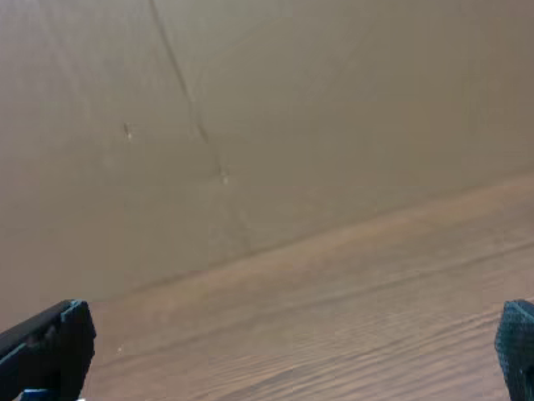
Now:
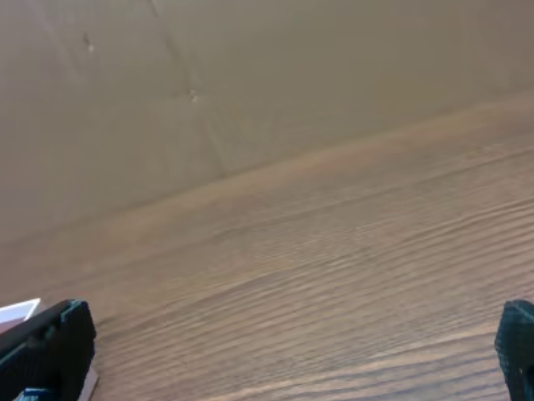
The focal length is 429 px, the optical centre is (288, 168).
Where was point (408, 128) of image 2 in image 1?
[431, 207]
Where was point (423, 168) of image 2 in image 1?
[450, 252]
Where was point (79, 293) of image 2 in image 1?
[112, 378]
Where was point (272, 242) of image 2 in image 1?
[302, 329]
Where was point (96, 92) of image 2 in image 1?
[133, 176]
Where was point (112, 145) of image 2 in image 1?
[145, 225]
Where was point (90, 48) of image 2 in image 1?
[129, 135]
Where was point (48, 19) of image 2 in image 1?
[92, 110]
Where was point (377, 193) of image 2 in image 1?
[405, 278]
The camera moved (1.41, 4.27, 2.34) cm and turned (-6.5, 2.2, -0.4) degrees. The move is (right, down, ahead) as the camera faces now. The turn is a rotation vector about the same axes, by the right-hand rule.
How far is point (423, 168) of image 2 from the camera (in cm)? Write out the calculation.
Match in image 1: (450, 252)
Lens distortion: small
With the camera's turn undone = (450, 252) rotated by (6.5, -2.2, 0.4) degrees = (429, 203)
Shift in y = 203 − 168 = 35 px
Pixels from centre = 203 − 168 = 35 px
Depth = (focal length × move down − pixels from centre × move ahead) ÷ shift = (429 × 4.27 − 35 × 2.34) ÷ 35 = (1831.83 − 81.9) ÷ 35 = 1749.93 ÷ 35 = 50.0 cm
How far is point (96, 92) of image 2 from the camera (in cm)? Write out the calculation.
Match in image 1: (133, 176)
Lens distortion: small
With the camera's turn undone = (133, 176) rotated by (6.5, -2.2, 0.4) degrees = (113, 126)
Shift in y = 126 − 92 = 34 px
Pixels from centre = 126 − 168 = -42 px
Depth = (focal length × move down − pixels from centre × move ahead) ÷ shift = (429 × 4.27 − (-42) × 2.34) ÷ 34 = (1831.83 − (-98.28)) ÷ 34 = 1930.11 ÷ 34 = 56.8 cm
